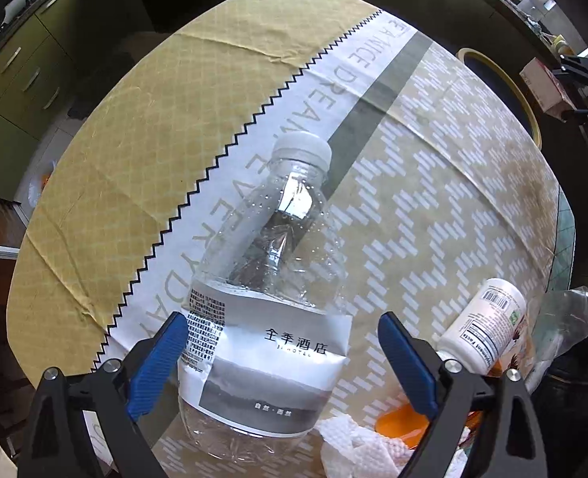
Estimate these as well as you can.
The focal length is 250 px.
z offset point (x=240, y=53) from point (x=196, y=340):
5.7 centimeters
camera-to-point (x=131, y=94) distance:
15.0 centimeters
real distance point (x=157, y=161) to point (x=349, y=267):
14.7 centimeters
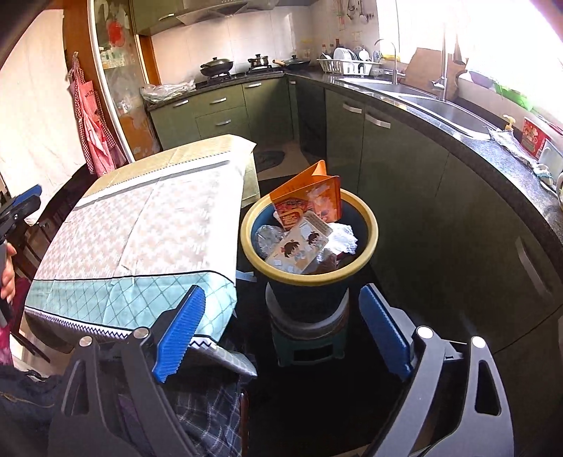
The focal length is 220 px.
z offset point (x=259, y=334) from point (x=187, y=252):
56.1 centimeters
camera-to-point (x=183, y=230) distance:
31.7 centimeters
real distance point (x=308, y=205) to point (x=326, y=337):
38.5 centimeters
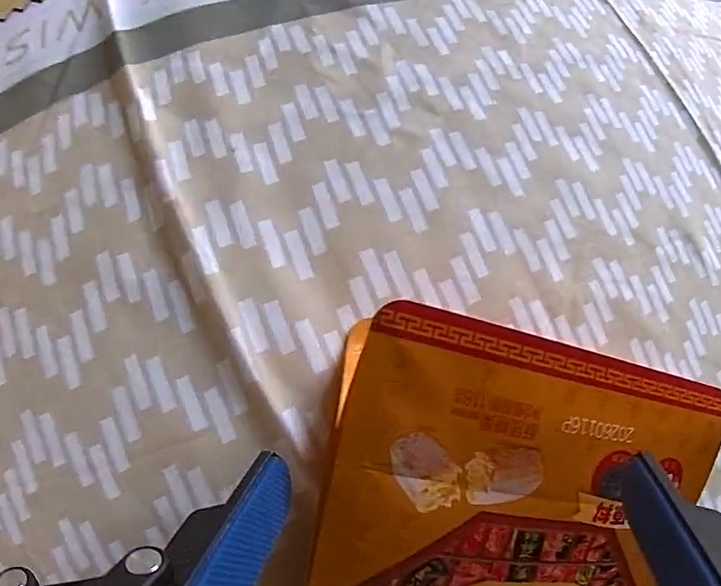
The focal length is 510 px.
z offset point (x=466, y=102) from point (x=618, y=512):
6.6 centimeters
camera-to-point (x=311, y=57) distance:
18.0 centimeters
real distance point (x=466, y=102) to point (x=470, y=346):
11.3 centimeters
